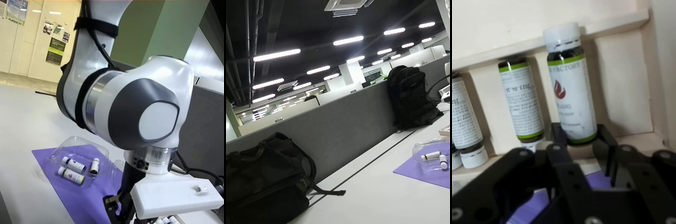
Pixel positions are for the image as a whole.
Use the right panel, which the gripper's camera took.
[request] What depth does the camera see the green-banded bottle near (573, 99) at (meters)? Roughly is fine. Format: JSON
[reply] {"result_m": 0.15}
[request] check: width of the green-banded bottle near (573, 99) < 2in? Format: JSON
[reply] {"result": true}
